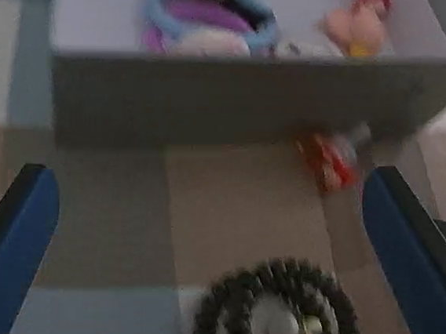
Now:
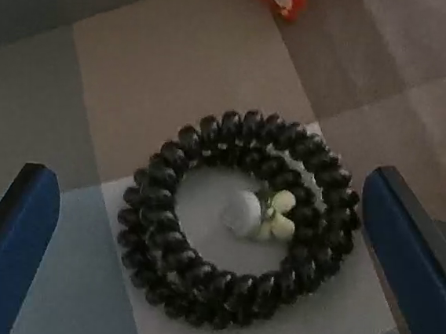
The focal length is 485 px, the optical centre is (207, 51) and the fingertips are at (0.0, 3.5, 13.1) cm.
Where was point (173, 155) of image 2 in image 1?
[252, 282]
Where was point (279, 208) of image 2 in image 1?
[310, 328]
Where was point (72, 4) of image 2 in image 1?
[168, 137]
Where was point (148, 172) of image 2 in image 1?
[223, 289]
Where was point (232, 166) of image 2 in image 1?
[278, 293]
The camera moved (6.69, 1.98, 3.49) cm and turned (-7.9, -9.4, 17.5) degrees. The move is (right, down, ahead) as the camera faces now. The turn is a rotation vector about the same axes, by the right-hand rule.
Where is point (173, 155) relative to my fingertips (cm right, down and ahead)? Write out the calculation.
Match in image 1: (252, 282)
Lens distortion: noticeable, but triangulation still works here
Without the rotation = (252, 282) rotated by (7.9, 9.4, -17.5) degrees = (386, 177)
Parallax in x = 386 - 173 = 213 px
Pixels from centre = 386 - 207 = 179 px
Depth = (focal length * move right - pixels from centre * move ahead) / parallax = (485 * 6.69 - 179 * 3.49) / 213 = (3244.65 - 624.71) / 213 = 2619.94 / 213 = 12.3 cm
Right of the camera = (x - centre x) * depth / focal length = (173 - 207) * 12.3 / 485 = -0.9 cm
Down from the camera = (y - centre y) * depth / focal length = (155 - 51) * 12.3 / 485 = 2.6 cm
Offset = (right, down, depth) - fingertips = (-0.9, 2.6, 12.3) - (0.0, 3.5, 13.1) = (-0.9, -0.9, -0.8) cm
Between the fingers? yes
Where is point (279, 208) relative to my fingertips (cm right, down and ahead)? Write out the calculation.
Match in image 1: (310, 328)
Lens distortion: too large to triangulate
Depth by eye ≈ 11.3 cm
Right of the camera ≈ 1.8 cm
Down from the camera ≈ 3.8 cm
Offset = (right, down, depth) - fingertips = (1.8, 3.8, 11.3) - (0.0, 3.5, 13.1) = (1.8, 0.3, -1.8) cm
Between the fingers? yes
